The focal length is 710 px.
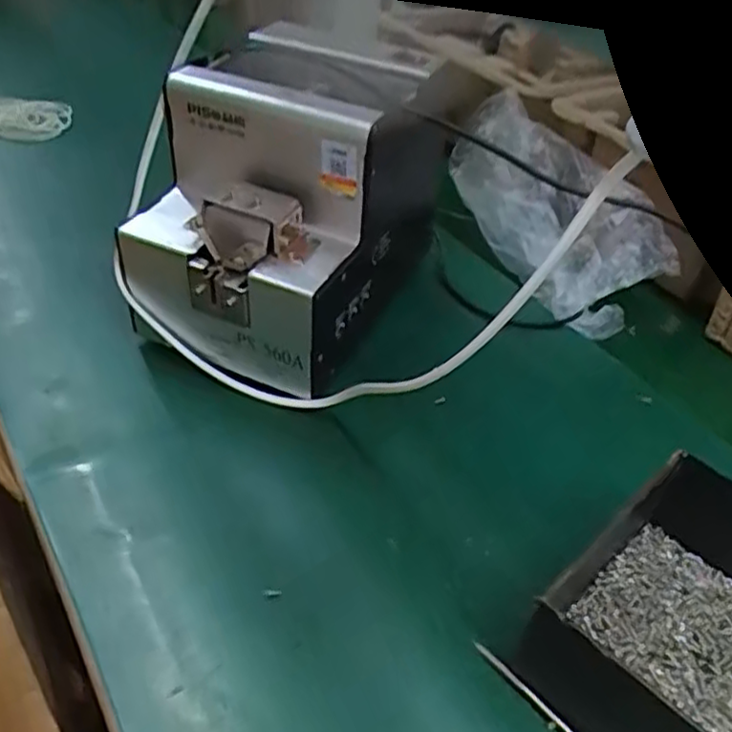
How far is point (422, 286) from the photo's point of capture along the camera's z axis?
506 millimetres

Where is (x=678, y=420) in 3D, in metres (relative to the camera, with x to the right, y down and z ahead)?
(0.217, 0.038, 0.490)

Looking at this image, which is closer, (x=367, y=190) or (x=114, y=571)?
(x=114, y=571)

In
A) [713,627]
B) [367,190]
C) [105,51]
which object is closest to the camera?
[713,627]

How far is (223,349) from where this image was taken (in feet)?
1.287

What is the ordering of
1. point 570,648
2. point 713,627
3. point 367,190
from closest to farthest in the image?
point 570,648 < point 713,627 < point 367,190

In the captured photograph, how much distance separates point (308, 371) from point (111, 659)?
0.553 ft

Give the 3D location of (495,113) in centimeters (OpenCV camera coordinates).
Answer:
(9.4, -18.3, 51.3)

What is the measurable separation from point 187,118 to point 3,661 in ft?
0.906

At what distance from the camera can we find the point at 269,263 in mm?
362

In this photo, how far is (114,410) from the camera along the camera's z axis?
0.389 m

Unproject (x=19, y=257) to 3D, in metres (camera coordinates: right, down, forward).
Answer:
(-0.240, -0.075, 0.491)

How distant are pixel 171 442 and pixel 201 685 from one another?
0.447 feet

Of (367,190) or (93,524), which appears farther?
(367,190)

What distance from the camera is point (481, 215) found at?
520mm

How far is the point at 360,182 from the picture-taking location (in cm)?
35.9

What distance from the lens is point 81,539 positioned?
12.93 inches

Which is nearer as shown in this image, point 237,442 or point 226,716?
point 226,716

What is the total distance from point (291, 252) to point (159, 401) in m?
0.115

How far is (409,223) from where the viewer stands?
44.1cm

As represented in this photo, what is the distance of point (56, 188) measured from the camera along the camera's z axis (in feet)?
2.359

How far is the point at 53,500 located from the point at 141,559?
0.185 ft

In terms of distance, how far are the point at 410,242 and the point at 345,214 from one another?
0.096 metres
